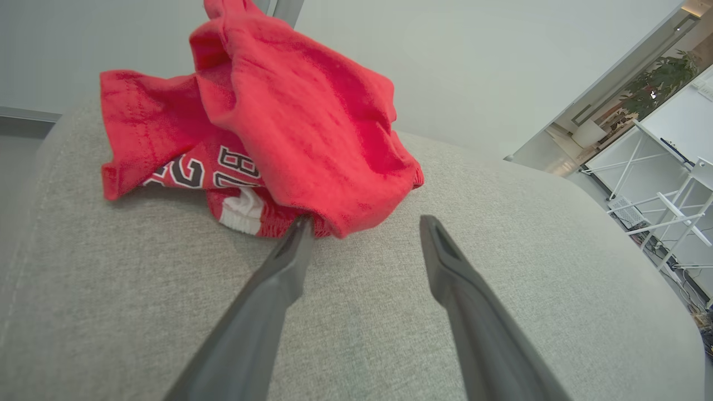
Q1. Need the farther of pixel (506,87) and the seat located at (361,311) from the camera.
A1. pixel (506,87)

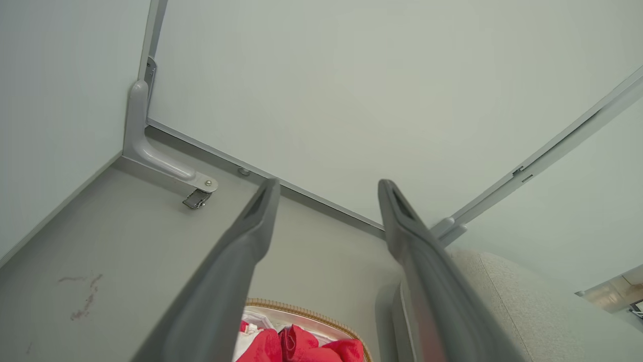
Q2. Need the farther of pixel (108,283) and pixel (401,131) from the camera.
A2. pixel (401,131)

